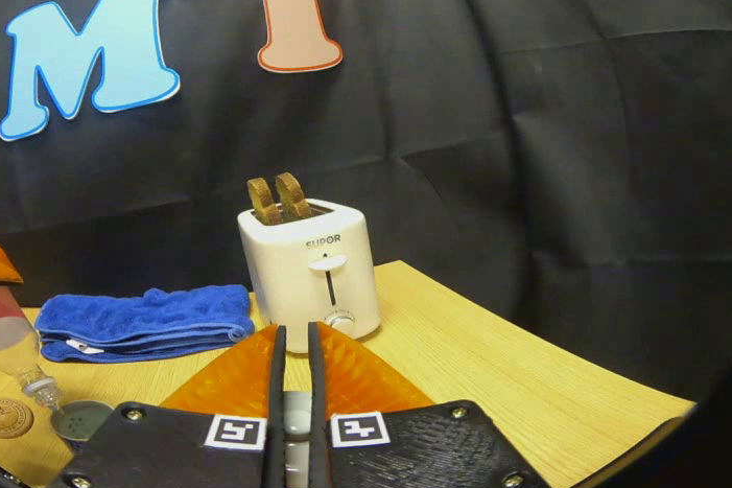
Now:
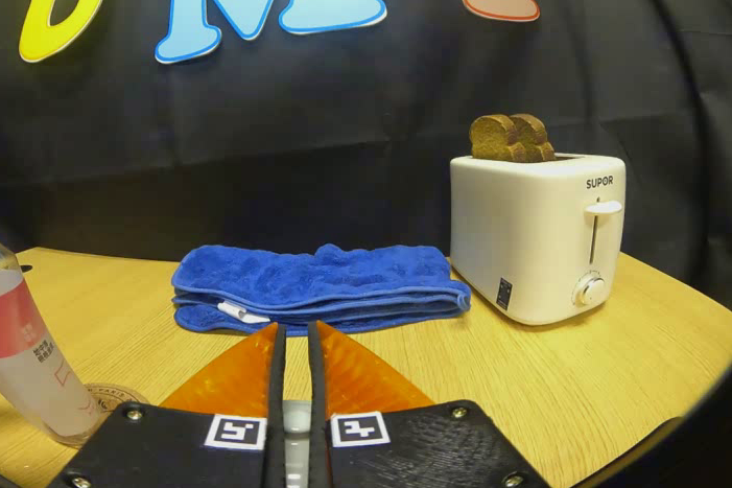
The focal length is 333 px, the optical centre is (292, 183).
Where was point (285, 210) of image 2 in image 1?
[115, 262]
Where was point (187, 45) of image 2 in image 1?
[22, 124]
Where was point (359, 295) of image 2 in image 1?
[161, 330]
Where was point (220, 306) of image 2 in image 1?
[68, 342]
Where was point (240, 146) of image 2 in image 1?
[71, 212]
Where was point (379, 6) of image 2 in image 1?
[174, 79]
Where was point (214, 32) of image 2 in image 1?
[43, 112]
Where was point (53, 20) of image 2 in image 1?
out of view
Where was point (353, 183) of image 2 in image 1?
[163, 236]
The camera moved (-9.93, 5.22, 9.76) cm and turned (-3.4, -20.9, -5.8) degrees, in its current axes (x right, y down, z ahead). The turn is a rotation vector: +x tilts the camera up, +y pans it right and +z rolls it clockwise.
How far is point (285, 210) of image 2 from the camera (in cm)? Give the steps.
Same point in image 1: (115, 262)
Lens distortion: too large to triangulate
Depth ≈ 45.3 cm
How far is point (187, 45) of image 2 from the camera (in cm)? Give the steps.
Same point in image 1: (22, 124)
Lens distortion: too large to triangulate
Depth ≈ 43.5 cm
